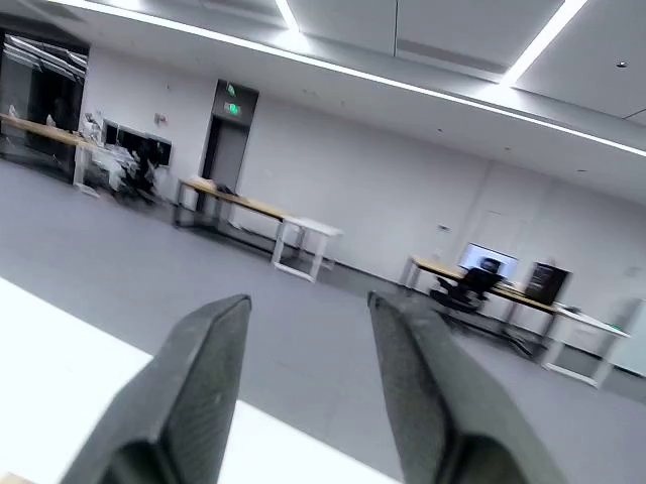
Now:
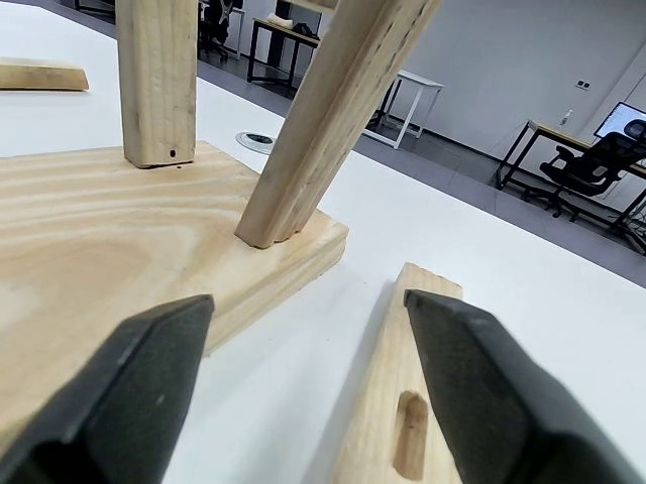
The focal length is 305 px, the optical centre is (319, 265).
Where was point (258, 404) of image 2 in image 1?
out of view
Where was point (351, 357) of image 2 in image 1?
out of view
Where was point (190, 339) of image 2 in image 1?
on the gripper
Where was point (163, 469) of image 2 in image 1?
on the gripper
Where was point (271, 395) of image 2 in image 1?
out of view
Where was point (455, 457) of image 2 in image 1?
on the gripper
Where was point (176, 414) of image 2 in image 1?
on the gripper
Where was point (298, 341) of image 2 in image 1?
out of view
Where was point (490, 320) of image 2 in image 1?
on the gripper
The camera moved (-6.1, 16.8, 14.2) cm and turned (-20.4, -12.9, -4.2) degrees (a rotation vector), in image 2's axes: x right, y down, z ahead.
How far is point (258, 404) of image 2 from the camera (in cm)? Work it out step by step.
In image 1: out of view, so can't triangulate
Depth by eye: about 12.4 cm
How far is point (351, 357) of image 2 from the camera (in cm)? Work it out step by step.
In image 1: out of view, so can't triangulate
Depth by eye: about 15.5 cm
